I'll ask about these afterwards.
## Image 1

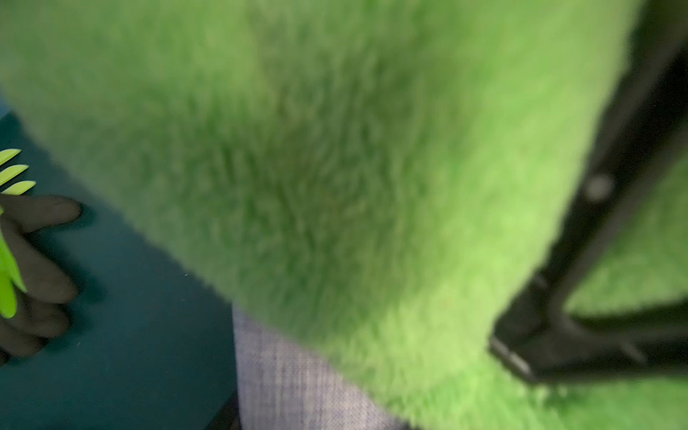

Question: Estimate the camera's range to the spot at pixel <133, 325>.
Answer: 22.1 centimetres

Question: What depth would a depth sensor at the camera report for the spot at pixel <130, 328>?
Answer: 22.0 centimetres

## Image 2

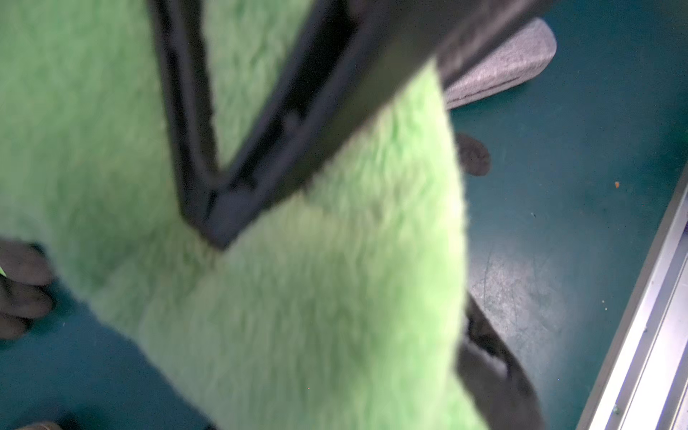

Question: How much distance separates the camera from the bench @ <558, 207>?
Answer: 22.0 centimetres

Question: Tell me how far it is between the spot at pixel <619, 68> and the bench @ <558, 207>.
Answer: 16.4 centimetres

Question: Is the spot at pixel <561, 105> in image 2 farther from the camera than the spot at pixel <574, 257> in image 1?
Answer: Yes

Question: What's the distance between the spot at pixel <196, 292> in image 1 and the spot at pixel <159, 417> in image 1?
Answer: 9.7 centimetres

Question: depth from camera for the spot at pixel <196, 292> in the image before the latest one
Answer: 22.4 centimetres

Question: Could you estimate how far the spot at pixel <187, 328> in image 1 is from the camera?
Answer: 21.6 centimetres

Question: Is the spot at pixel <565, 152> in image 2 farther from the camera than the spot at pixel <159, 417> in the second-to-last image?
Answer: Yes

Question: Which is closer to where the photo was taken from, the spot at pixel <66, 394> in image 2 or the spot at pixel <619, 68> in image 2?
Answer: The spot at pixel <66, 394> in image 2

